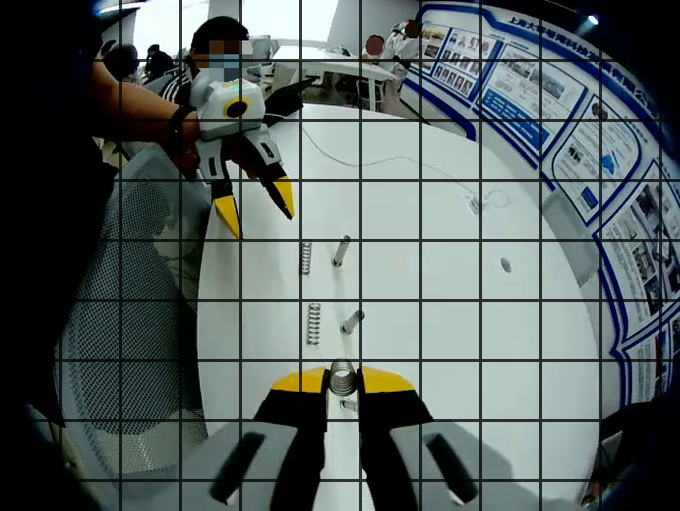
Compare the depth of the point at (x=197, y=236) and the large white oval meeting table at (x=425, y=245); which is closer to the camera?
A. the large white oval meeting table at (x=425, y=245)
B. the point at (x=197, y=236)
B.
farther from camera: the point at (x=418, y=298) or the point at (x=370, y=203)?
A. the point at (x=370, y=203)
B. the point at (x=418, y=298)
A.
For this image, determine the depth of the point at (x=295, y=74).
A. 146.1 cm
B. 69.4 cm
A.
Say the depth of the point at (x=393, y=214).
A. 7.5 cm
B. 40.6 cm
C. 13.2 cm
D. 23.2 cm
B.
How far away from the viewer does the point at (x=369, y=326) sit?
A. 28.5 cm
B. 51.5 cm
A.
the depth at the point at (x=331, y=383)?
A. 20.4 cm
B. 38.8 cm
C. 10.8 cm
C.
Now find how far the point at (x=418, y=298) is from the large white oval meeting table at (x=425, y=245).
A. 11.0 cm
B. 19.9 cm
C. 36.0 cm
A.
